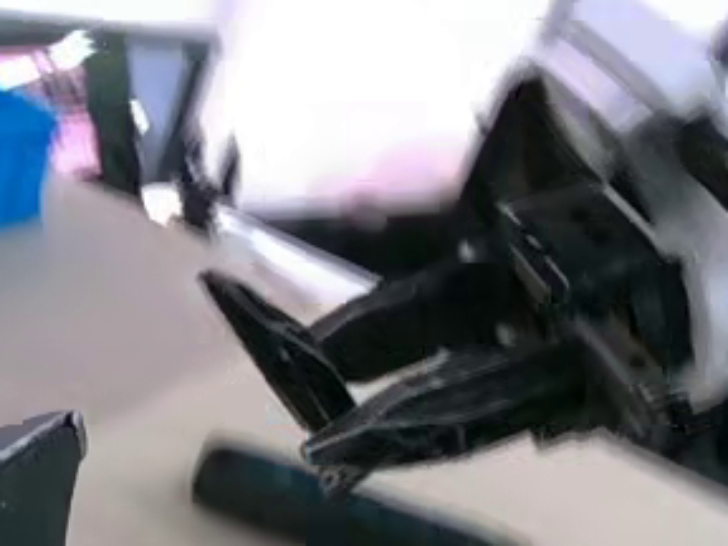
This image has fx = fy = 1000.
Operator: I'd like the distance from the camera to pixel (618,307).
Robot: About 234 millimeters.
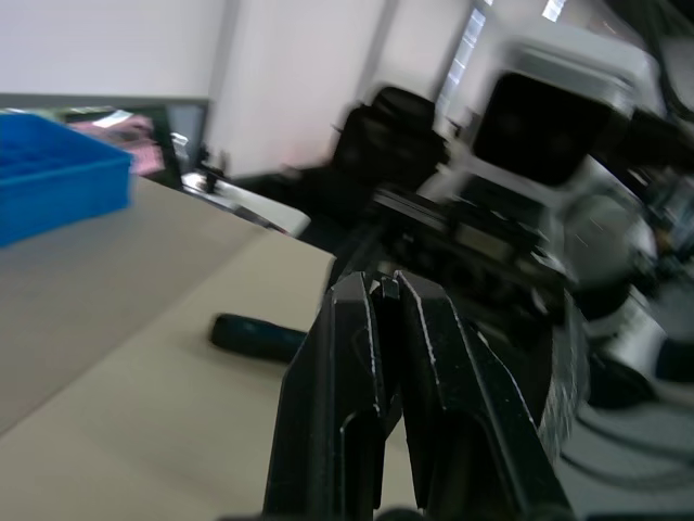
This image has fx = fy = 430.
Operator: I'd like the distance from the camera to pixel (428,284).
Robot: About 84 millimeters.
